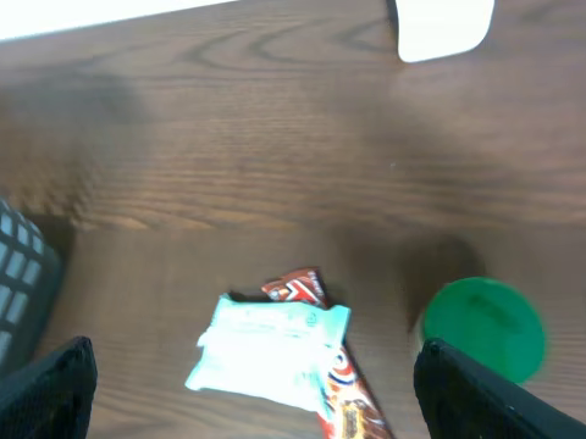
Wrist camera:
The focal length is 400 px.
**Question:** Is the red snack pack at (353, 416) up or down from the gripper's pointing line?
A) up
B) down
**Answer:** B) down

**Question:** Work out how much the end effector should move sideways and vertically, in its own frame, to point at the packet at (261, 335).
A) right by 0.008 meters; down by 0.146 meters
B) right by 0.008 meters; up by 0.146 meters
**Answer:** A) right by 0.008 meters; down by 0.146 meters

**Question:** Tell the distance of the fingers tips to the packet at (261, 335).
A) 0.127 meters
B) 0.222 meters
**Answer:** B) 0.222 meters

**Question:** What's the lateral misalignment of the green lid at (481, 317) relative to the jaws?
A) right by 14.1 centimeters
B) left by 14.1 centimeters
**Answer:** A) right by 14.1 centimeters

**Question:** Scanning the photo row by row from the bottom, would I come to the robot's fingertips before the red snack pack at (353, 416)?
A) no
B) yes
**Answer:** A) no

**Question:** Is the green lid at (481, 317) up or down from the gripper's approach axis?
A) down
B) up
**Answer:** A) down

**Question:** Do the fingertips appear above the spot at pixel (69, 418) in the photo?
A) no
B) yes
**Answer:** B) yes

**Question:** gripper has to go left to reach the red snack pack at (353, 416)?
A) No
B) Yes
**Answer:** A) No

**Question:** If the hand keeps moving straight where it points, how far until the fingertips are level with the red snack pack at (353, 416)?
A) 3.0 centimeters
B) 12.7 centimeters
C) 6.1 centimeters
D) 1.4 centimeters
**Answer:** B) 12.7 centimeters

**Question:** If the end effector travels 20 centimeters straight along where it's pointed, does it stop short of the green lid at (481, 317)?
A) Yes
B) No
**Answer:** B) No

